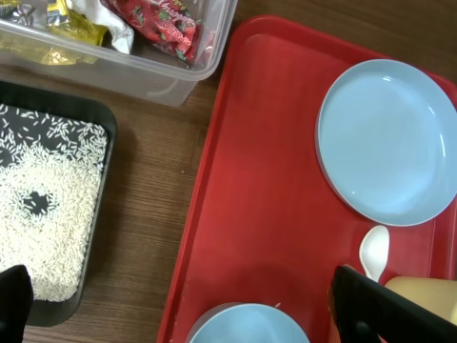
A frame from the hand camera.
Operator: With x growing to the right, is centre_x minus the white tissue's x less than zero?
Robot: no
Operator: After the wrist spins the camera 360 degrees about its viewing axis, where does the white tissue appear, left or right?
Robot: left
